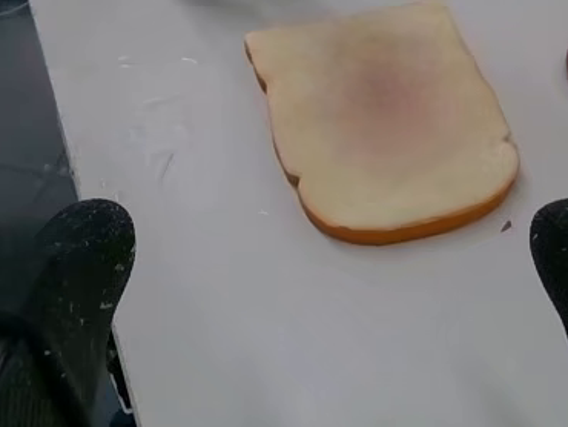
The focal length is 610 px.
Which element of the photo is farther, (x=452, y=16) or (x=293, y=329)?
(x=452, y=16)

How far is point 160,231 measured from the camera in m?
0.272

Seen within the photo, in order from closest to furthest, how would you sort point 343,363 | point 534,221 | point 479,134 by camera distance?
point 534,221
point 343,363
point 479,134

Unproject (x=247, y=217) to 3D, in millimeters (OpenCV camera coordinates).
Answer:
(-16, 1, 272)

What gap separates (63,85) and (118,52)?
3.6 centimetres

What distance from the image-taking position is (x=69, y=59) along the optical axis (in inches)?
13.30

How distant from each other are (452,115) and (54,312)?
9.72 inches

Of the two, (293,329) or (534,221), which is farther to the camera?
(293,329)

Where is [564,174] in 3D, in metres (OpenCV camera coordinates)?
(0.126, -0.018, 0.273)

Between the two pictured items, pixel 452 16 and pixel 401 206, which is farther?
pixel 452 16

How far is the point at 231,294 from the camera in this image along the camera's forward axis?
0.252 meters

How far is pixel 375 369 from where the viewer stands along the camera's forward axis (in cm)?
23.2

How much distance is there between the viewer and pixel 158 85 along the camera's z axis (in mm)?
322

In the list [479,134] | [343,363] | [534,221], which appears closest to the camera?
[534,221]

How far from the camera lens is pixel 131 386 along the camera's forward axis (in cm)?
23.5

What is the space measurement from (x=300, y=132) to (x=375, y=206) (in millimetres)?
54

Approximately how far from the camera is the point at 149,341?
244mm

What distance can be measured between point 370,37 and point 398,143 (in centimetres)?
7.4

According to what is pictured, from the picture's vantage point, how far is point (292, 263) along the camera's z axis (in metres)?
0.258

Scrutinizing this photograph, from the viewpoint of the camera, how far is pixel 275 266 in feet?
0.845

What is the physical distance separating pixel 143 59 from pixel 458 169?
0.594ft

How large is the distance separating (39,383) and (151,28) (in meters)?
0.310

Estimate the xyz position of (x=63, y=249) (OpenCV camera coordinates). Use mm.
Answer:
(-30, 5, 82)
